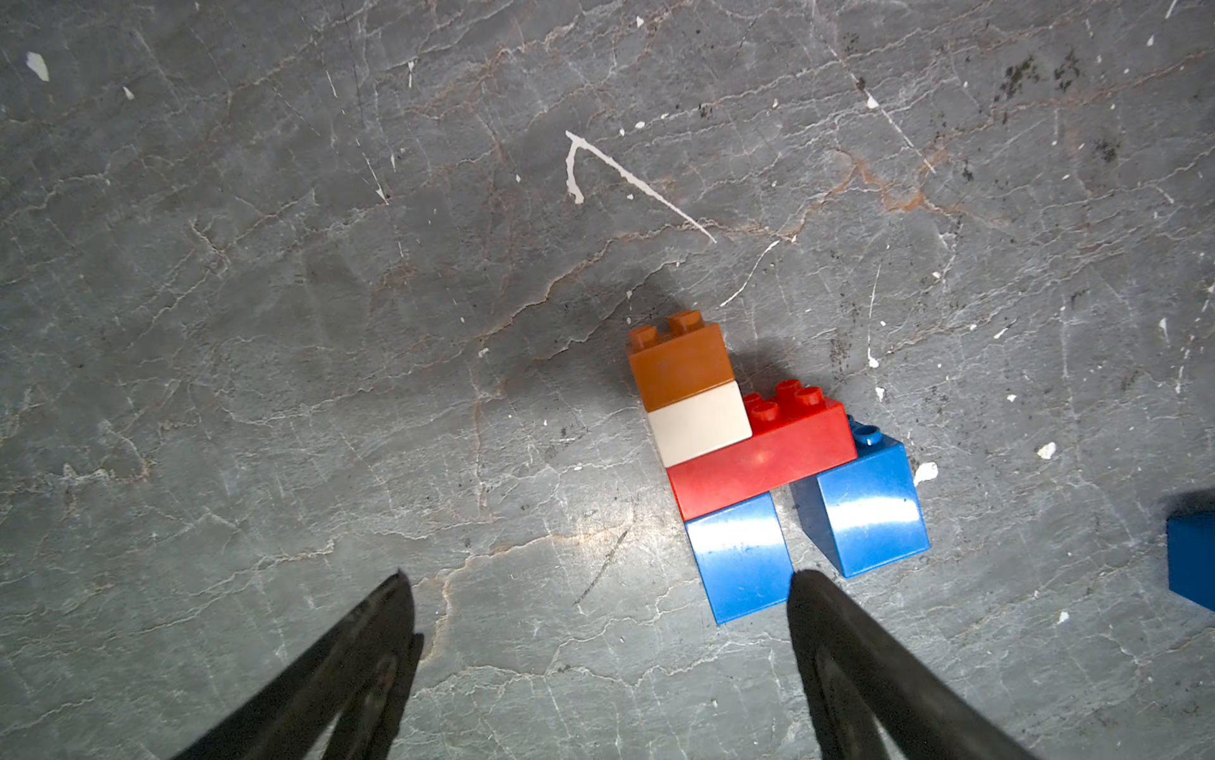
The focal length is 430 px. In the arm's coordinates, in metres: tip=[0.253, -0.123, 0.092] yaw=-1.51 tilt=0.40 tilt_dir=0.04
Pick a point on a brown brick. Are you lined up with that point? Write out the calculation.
Brown brick: pixel (679, 358)
Going straight down, the gripper lands at: (605, 482)
Gap right in the picture ≈ 0.024 m
Gap up in the picture ≈ 0.050 m
Picture right, in the arm's axes = (cos(yaw), sin(yaw)) = (cos(-1.51), sin(-1.51)) = (0.061, -0.998)
Picture up, in the arm's axes = (-sin(yaw), cos(yaw)) = (0.998, 0.061)
Move = gap right * picture right + gap up * picture up = 0.024 * (0.061, -0.998) + 0.050 * (0.998, 0.061) = (0.051, -0.021) m
Target = tip + move = (0.253, -0.123) + (0.051, -0.021) = (0.304, -0.144) m
Length of the move = sqrt(0.051^2 + (-0.021)^2) = 0.055 m
Lined up (within 0.02 m)? 0.055 >= 0.02, so no
